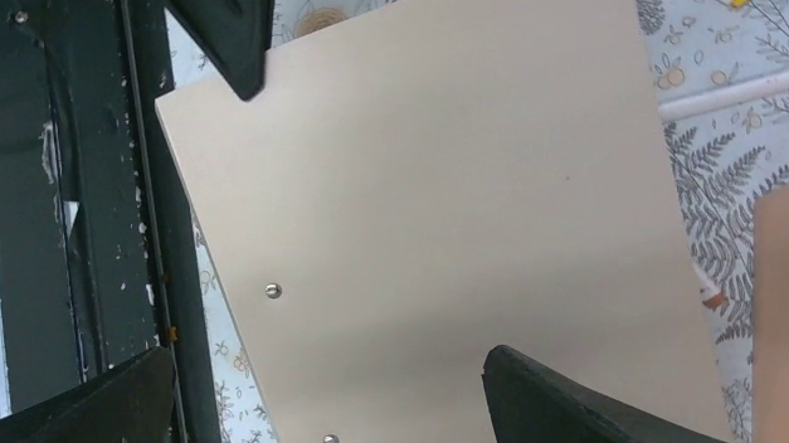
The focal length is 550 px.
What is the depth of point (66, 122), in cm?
40.7
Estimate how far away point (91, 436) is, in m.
0.099
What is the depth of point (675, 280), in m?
0.264
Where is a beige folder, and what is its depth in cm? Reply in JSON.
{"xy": [434, 198], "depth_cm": 25.8}
